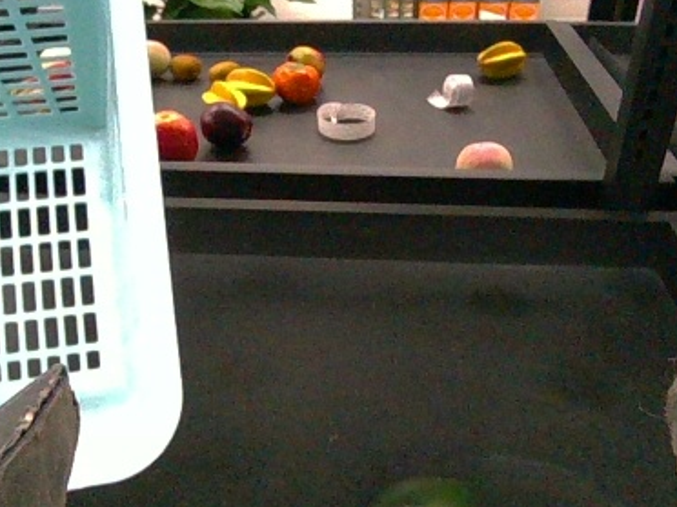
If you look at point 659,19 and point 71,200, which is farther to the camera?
point 659,19

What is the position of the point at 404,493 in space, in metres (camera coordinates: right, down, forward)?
(0.050, 0.183, 0.566)

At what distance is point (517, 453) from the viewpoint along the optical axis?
65.1 centimetres

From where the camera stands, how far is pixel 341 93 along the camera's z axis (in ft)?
4.551

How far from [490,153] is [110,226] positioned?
0.694 metres

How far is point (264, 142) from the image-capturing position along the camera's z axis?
1213mm

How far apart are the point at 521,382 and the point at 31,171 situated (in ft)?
1.613

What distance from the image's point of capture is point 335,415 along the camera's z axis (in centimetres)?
68.9

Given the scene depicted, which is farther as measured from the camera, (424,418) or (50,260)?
(424,418)

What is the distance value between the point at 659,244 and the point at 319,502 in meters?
0.522

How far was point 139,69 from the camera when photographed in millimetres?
321

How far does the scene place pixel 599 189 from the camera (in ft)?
3.102

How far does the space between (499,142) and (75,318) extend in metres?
0.861

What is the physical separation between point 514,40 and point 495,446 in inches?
44.05

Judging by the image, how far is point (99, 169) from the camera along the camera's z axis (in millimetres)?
496

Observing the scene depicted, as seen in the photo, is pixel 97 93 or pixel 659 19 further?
pixel 659 19

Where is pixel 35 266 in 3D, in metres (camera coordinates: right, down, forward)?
(-0.209, 0.009, 0.487)

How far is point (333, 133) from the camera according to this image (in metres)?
1.214

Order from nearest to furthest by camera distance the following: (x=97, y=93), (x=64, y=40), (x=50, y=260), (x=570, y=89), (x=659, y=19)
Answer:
1. (x=64, y=40)
2. (x=97, y=93)
3. (x=50, y=260)
4. (x=659, y=19)
5. (x=570, y=89)

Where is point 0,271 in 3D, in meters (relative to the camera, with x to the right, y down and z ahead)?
(-0.234, 0.013, 0.490)

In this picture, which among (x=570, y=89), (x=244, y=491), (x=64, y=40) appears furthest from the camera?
(x=570, y=89)

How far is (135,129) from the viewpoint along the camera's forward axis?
1.036 feet

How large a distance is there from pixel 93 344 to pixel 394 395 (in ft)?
1.070
